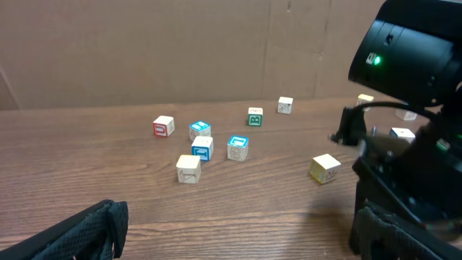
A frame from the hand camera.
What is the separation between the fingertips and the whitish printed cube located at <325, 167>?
Around 28.2 centimeters.
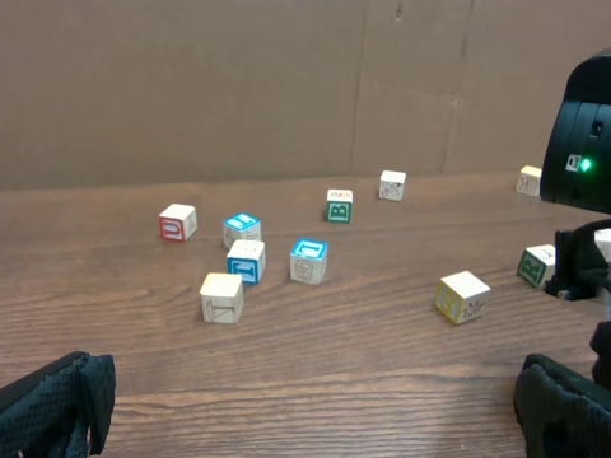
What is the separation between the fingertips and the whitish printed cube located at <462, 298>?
Around 28.0 centimeters.
